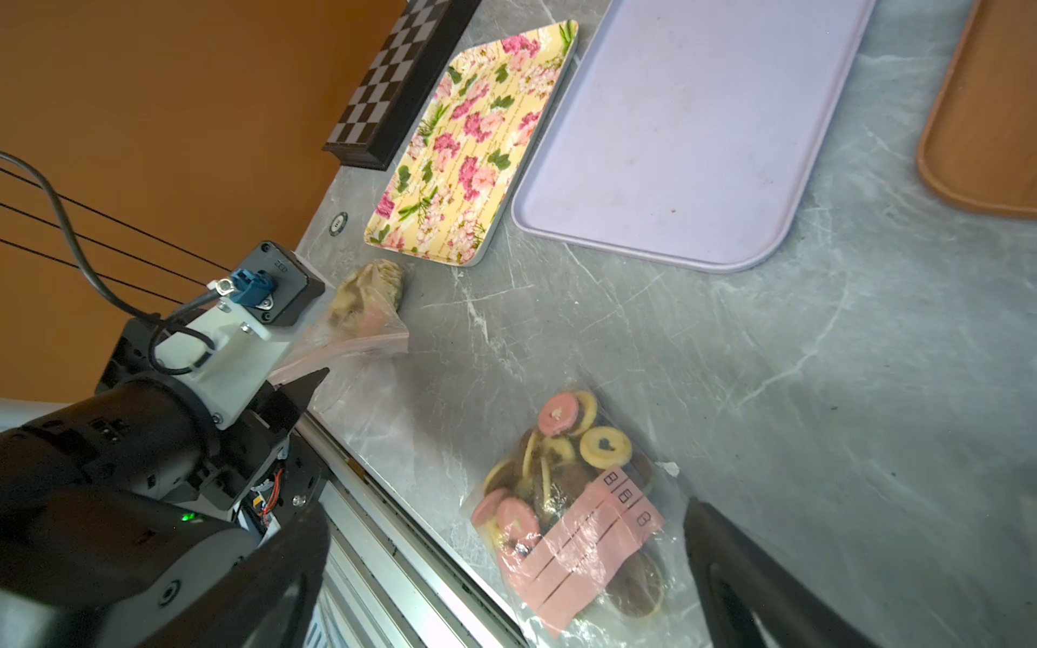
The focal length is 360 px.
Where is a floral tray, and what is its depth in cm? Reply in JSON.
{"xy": [433, 219], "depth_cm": 42.8}
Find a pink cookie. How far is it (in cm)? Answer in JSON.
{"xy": [559, 414], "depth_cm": 24.0}
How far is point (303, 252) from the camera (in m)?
0.594
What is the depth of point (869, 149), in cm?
22.3
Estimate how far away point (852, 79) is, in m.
0.242
